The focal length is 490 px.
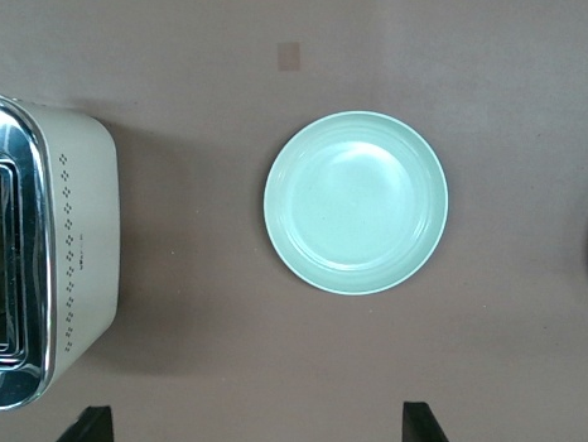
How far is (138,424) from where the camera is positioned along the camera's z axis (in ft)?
1.90

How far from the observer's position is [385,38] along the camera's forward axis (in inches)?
20.90

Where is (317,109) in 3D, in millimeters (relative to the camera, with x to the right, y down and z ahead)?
(25, -122, 538)

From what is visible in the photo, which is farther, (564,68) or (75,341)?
(564,68)

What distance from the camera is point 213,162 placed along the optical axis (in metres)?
0.54

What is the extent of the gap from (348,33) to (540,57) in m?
0.21

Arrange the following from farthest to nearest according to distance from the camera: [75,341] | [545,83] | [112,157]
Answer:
[545,83] > [112,157] > [75,341]

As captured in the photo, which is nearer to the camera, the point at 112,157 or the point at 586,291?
the point at 112,157

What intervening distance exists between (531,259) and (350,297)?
0.712ft

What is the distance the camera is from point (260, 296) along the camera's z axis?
0.56 meters

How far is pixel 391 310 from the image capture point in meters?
0.57

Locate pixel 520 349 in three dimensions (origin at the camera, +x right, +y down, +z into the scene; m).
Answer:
(0.271, 0.154, 0.582)

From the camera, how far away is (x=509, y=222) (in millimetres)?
562

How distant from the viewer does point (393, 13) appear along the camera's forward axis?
1.731 feet

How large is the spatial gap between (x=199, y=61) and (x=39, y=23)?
17.2 centimetres

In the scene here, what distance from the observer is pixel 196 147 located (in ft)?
1.77

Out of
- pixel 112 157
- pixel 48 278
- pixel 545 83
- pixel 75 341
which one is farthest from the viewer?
pixel 545 83

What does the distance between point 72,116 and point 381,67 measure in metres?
0.32

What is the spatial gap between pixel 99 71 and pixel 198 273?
244 mm

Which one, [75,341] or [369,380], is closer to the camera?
[75,341]

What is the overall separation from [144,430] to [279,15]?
0.50 metres

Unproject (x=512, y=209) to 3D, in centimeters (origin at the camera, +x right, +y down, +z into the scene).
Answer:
(25.1, -1.3, 56.0)

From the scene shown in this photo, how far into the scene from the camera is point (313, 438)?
0.59 meters
